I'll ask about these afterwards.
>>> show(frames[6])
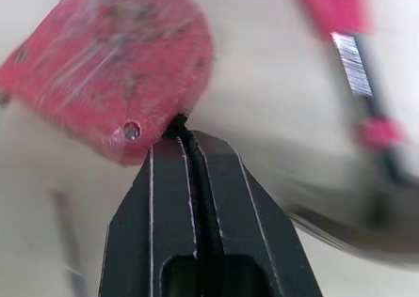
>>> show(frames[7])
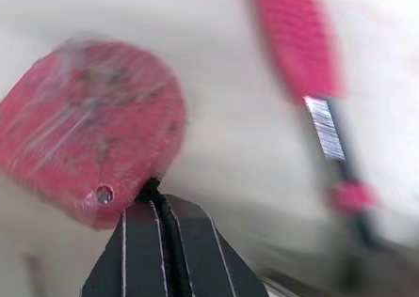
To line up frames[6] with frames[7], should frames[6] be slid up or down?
Down.
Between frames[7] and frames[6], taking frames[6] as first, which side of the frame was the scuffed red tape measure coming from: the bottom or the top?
The top.
